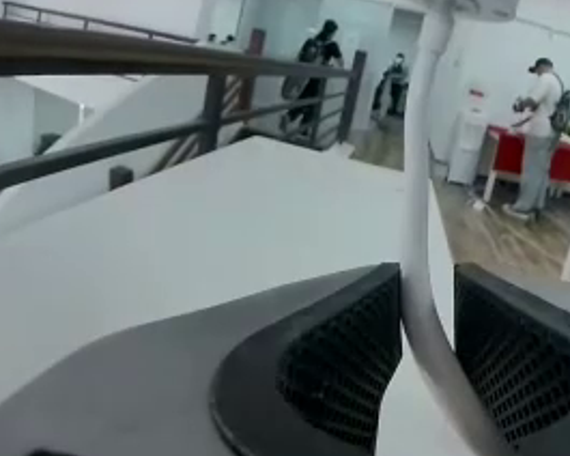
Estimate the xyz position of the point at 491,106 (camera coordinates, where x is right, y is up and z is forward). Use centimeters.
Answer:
(245.9, 138.1, 321.1)

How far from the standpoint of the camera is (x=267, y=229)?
0.649 meters

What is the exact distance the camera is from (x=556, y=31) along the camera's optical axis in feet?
8.078

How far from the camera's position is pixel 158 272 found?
50.5 cm

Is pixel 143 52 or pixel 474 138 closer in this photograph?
pixel 143 52

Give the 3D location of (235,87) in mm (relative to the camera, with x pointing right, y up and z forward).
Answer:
(-703, 1685, 4002)

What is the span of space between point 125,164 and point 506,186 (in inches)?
168.07

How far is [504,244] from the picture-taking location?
234.8 cm

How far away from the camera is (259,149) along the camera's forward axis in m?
1.062

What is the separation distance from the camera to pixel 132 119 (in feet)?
9.435

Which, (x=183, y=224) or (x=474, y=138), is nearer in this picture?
(x=183, y=224)

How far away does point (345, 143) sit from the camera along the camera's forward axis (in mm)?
4239

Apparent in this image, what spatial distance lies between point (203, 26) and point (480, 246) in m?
4.701

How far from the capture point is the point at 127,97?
279.9 cm

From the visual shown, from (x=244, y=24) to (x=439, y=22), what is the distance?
6.250m

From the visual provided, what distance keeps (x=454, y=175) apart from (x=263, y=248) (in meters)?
3.588

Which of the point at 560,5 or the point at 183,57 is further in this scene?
the point at 560,5

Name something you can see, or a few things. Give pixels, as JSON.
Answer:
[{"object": "thin white stem", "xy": [418, 181]}]
